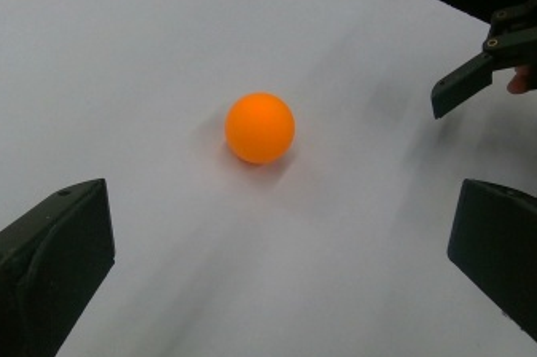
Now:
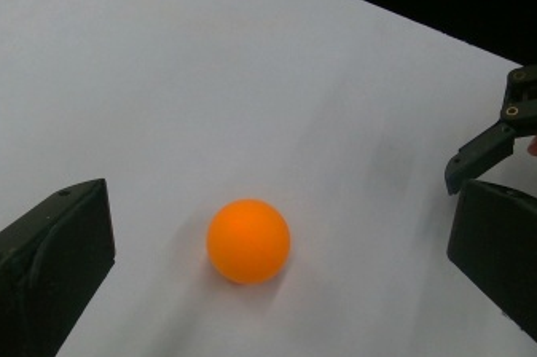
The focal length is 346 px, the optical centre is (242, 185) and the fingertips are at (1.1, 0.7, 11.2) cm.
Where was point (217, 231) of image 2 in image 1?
[234, 117]
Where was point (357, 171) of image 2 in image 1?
[358, 102]
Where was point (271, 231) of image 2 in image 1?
[280, 120]
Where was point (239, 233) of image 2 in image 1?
[254, 115]
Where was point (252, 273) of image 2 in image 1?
[262, 151]
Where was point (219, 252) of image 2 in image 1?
[235, 135]
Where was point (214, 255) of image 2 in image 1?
[231, 138]
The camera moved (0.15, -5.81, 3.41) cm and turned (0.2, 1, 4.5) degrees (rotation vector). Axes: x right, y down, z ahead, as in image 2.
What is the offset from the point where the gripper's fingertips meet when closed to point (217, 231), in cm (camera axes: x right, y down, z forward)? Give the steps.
Same point in image 1: (234, 117)
Lens distortion: small
Without the rotation = (234, 117) rotated by (-0.2, -1, -4.5) degrees = (223, 119)
Shift in y = 119 - 231 = -112 px
Pixels from centre = 119 - 185 = -66 px
Depth = (focal length * move down - pixels from centre * move ahead) / shift = (346 * (-5.81) - (-66) * 3.41) / (-112) = (-2010.26 - (-225.06)) / (-112) = -1785.2 / (-112) = 15.9 cm
Right of the camera = (x - centre x) * depth / focal length = (217 - 242) * 15.9 / 346 = -1.1 cm
Down from the camera = (y - centre y) * depth / focal length = (231 - 185) * 15.9 / 346 = 2.1 cm
From the fingertips = (right, down, depth) - fingertips = (-1.1, 2.1, 15.9) - (1.1, 0.7, 11.2) = (-2.2, 1.4, 4.7) cm
Would closing now pinch that exact spot? no
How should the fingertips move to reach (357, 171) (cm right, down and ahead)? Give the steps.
Same point in image 1: (358, 102)
Lens distortion: small
Without the rotation = (358, 102) rotated by (-0.2, -1, -4.5) degrees = (344, 95)
Shift in y = 95 - 171 = -76 px
Pixels from centre = 95 - 185 = -90 px
Depth = (focal length * move down - pixels from centre * move ahead) / shift = (346 * (-5.81) - (-90) * 3.41) / (-76) = (-2010.26 - (-306.9)) / (-76) = -1703.36 / (-76) = 22.4 cm
Right of the camera = (x - centre x) * depth / focal length = (357 - 242) * 22.4 / 346 = 7.4 cm
Down from the camera = (y - centre y) * depth / focal length = (171 - 185) * 22.4 / 346 = -0.9 cm
From the fingertips = (right, down, depth) - fingertips = (7.4, -0.9, 22.4) - (1.1, 0.7, 11.2) = (6.3, -1.6, 11.2) cm
Would closing now pinch that exact spot? no
